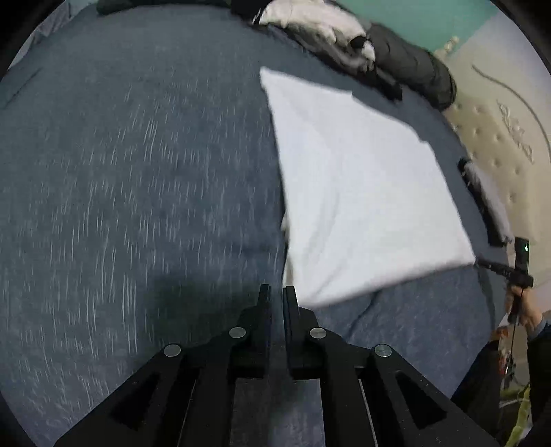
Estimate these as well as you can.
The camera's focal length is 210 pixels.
> How do the white cloth at (x=365, y=186) and the bed at (x=138, y=172) compare, which is closer to the camera?
Should be the bed.
> Looking at this photo, what's the depth of the point at (x=128, y=234)?
12.6 centimetres or so.
> Who is nearer to the camera, the point at (x=306, y=368) or the point at (x=315, y=226)?
It looks like the point at (x=306, y=368) is nearer.
> Farther one, the point at (x=205, y=349) or the point at (x=446, y=294)?
The point at (x=446, y=294) is the more distant one.
> Between the white cloth at (x=365, y=186) and the point at (x=315, y=226), what's the distance?
Straight line: 10.6 centimetres.
> Now determine: the point at (x=100, y=224) or the point at (x=314, y=299), which is farther from the camera?
It's the point at (x=314, y=299).
